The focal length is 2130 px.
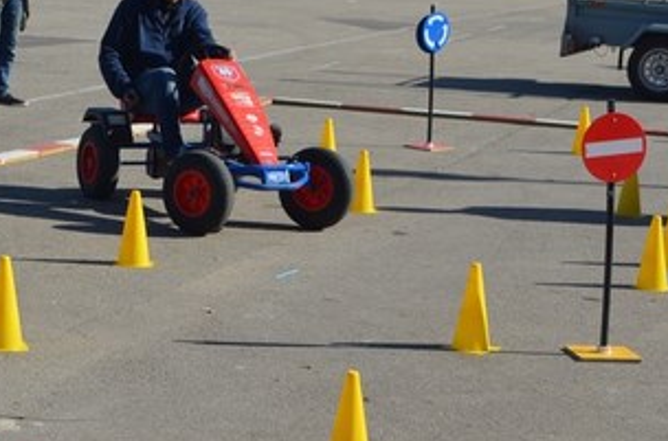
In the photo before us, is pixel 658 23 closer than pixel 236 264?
No

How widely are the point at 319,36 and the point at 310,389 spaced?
1874cm

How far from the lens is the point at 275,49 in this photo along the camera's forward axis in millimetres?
24911

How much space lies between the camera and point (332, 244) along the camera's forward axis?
12269 millimetres

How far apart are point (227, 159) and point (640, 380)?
13.3 ft

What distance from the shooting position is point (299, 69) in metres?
22.7

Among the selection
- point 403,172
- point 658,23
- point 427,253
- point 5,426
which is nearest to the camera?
point 5,426

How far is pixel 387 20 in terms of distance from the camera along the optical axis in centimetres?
3103

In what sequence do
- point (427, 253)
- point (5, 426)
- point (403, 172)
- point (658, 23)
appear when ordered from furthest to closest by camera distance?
point (658, 23), point (403, 172), point (427, 253), point (5, 426)

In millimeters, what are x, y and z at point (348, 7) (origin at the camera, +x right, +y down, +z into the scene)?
(224, -3341, 33273)

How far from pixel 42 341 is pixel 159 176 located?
3679 mm

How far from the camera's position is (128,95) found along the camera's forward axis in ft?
42.0

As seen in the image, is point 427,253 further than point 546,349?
Yes

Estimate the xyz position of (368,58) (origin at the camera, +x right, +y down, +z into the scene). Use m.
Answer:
(0.39, -1.88, 24.57)

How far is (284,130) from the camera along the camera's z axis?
17084 mm

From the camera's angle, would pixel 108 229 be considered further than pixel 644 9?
No

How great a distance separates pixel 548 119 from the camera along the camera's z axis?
63.9 feet

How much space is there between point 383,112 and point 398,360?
967 centimetres

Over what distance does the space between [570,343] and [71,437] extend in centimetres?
298

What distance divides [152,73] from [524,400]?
467cm

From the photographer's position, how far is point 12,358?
29.4 feet

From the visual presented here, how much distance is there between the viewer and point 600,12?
883 inches

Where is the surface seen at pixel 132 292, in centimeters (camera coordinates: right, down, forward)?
(-100, 36, 1054)
